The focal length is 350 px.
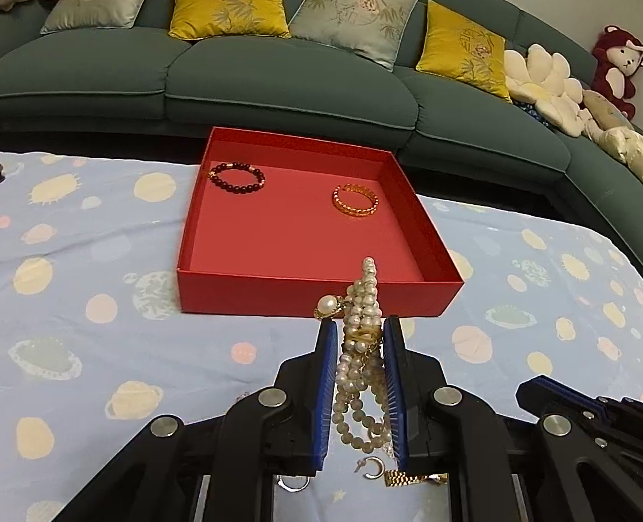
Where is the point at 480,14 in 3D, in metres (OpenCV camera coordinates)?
(0.709, -1.154, 1.241)

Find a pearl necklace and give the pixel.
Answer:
(361, 361)

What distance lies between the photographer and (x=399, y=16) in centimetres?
108.1

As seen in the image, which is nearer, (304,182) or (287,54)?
(304,182)

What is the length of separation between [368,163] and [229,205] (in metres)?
0.199

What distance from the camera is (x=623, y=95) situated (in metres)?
1.422

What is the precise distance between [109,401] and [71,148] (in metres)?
1.223

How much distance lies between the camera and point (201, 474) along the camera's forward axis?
0.070 m

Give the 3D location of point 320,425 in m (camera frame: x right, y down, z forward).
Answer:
(-0.001, 0.038, 0.076)

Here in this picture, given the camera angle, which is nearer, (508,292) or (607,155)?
(508,292)

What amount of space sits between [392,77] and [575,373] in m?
0.998

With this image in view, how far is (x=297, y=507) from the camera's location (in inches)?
7.31

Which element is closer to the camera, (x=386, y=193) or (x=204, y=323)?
(x=204, y=323)

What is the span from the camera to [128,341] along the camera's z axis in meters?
0.241

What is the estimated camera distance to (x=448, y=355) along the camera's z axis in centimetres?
29.9

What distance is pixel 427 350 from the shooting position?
0.300 metres

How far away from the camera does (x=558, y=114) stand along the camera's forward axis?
1.145 metres

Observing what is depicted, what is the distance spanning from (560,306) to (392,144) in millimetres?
736
